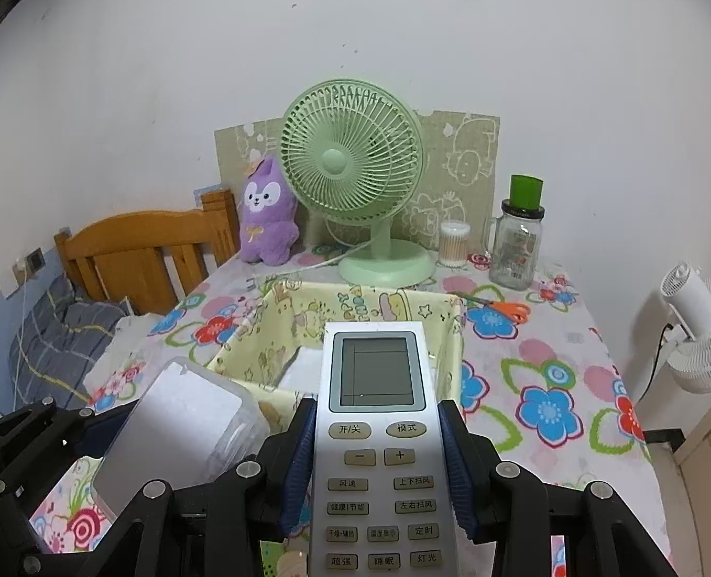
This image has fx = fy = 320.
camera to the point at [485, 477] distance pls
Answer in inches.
2.7 inches
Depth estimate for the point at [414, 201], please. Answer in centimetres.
61.6 centimetres
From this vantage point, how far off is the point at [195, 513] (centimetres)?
5.9 centimetres
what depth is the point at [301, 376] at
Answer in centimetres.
35.0 centimetres
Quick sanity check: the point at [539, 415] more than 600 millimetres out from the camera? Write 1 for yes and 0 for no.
0
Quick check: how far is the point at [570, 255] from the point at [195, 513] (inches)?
28.6 inches
